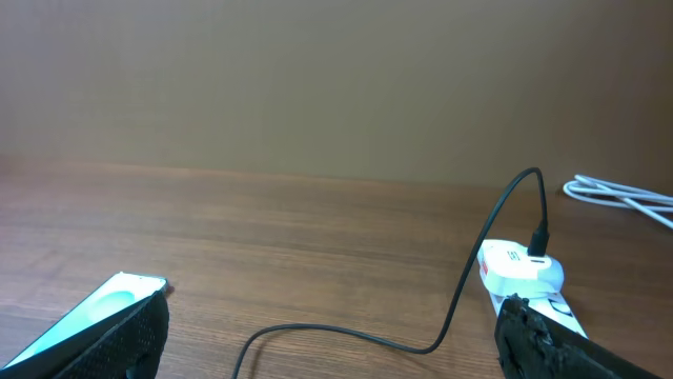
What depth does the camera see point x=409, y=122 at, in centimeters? 59.5 centimeters.
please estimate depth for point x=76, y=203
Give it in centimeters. 55.0 centimeters.
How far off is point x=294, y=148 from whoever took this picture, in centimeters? 64.2 centimeters.
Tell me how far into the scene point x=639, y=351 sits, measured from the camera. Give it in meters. 0.309 meters.
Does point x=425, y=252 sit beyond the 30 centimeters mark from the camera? Yes.
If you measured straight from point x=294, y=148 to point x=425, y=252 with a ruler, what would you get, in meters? 0.318 meters.
